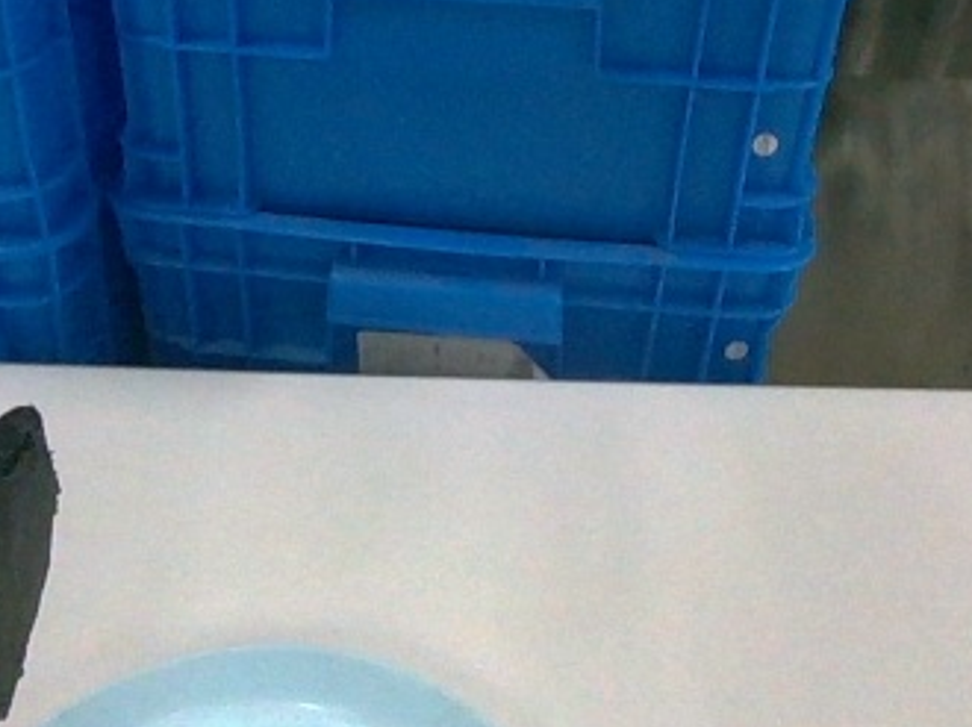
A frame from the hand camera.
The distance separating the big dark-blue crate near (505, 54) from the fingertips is 38.2 centimeters.
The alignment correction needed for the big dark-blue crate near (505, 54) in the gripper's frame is 1.2 centimeters right and 12.0 centimeters down.
